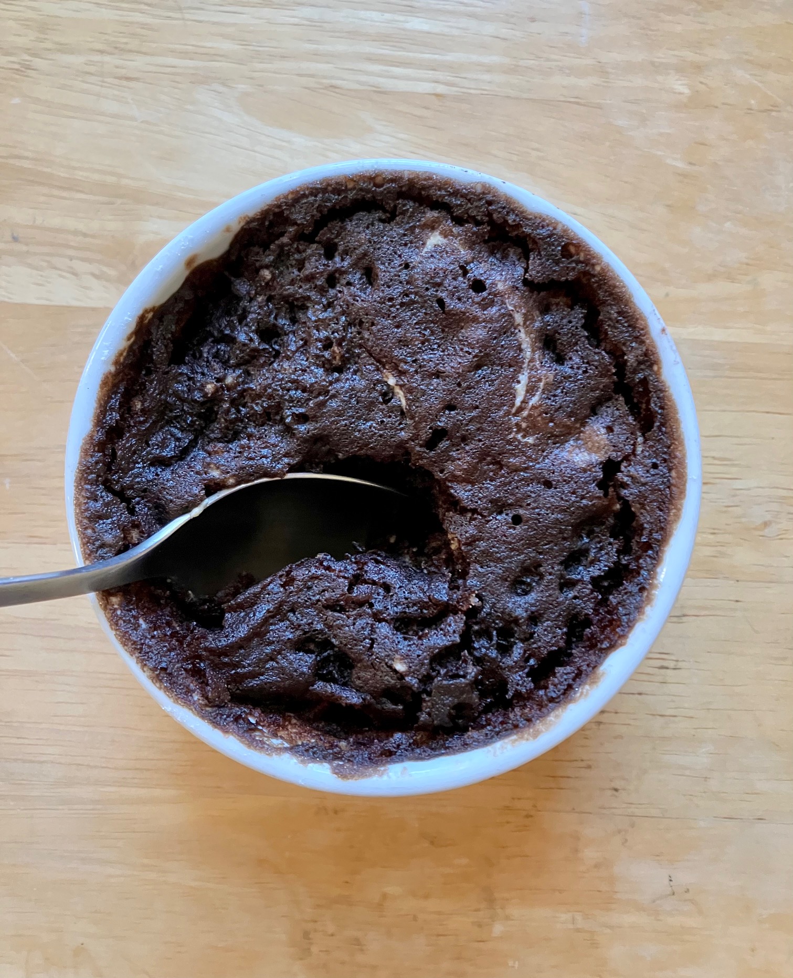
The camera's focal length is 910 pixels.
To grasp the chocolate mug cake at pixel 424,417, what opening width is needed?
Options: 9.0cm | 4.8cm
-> 9.0cm
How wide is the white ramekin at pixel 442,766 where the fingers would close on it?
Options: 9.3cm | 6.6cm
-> 9.3cm
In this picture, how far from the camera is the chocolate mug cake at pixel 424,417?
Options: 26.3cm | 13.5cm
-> 13.5cm
